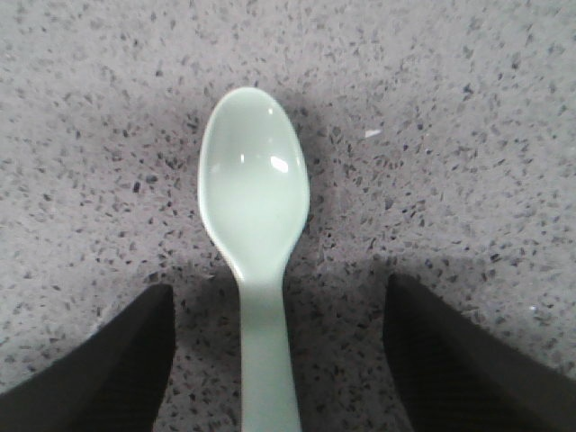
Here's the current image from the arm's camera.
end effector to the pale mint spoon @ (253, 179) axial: 1.0 inches
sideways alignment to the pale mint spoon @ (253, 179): 0.3 inches to the left
